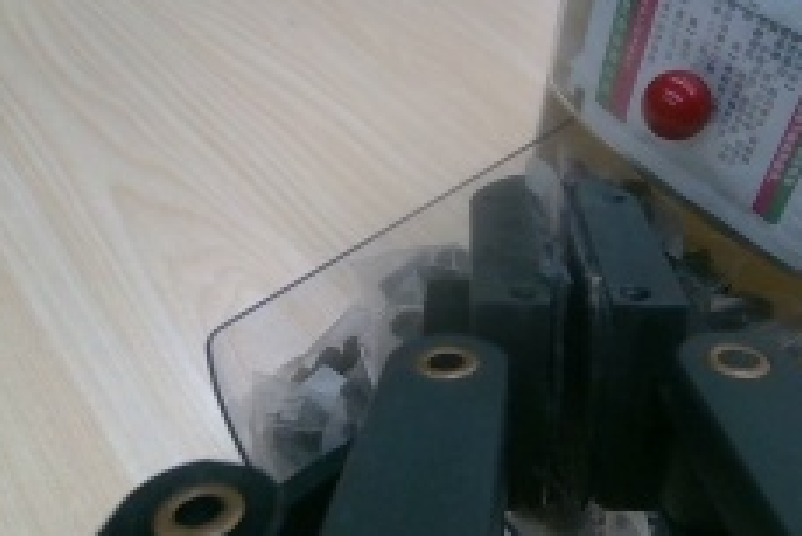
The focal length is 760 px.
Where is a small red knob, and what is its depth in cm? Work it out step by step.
Position in the image: (681, 96)
Endpoints: (642, 105), (712, 105)
Apparent span = 712 - 642 = 70 px
True span ≈ 1.6 cm
Depth = focal length * true span / apparent span = 760 * 1.6 / 70 = 17.4 cm
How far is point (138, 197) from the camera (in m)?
0.335
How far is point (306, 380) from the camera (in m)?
0.224
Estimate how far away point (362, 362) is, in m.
0.220
